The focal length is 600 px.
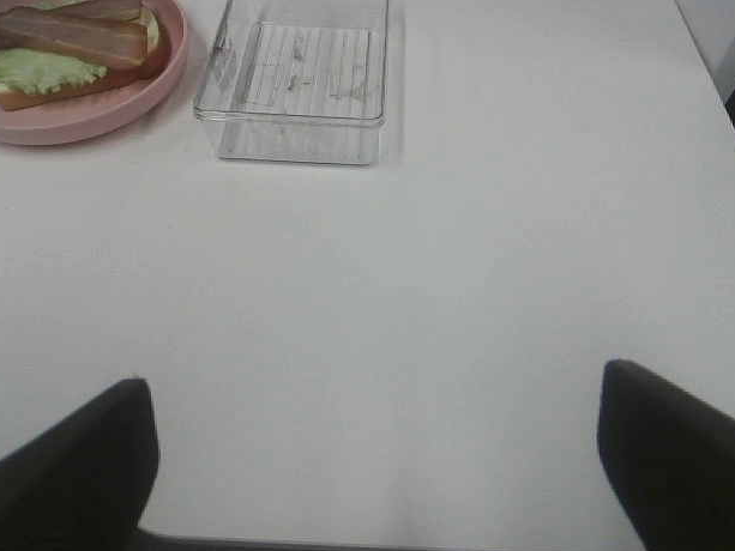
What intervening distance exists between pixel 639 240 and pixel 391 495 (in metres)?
0.24

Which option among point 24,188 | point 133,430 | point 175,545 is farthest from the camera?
point 24,188

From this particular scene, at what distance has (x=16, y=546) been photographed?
0.08 m

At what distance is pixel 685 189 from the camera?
1.438ft

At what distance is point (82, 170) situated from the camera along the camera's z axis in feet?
1.44

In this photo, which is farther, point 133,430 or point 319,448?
point 319,448

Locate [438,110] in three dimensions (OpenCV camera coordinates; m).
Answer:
(0.057, -0.133, 0.481)

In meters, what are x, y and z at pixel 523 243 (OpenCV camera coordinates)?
(0.106, -0.022, 0.408)

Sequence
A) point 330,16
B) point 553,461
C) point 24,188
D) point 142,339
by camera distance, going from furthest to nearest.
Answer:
1. point 330,16
2. point 24,188
3. point 142,339
4. point 553,461

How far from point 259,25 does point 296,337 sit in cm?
32.2

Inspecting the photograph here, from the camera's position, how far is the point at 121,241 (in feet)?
1.32

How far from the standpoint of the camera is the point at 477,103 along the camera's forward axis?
486mm

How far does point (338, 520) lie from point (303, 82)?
346mm

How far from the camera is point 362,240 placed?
1.337 ft

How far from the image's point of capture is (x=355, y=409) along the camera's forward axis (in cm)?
34.2

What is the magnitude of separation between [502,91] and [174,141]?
0.27 m

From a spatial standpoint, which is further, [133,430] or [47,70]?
[47,70]

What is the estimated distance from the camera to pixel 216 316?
14.67 inches

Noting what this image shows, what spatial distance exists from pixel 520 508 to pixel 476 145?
264mm

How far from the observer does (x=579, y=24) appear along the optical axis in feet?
1.80

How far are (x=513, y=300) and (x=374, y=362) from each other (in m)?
0.10

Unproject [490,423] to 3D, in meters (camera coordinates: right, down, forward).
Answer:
(0.069, 0.083, 0.339)

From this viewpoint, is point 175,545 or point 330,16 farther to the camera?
point 330,16
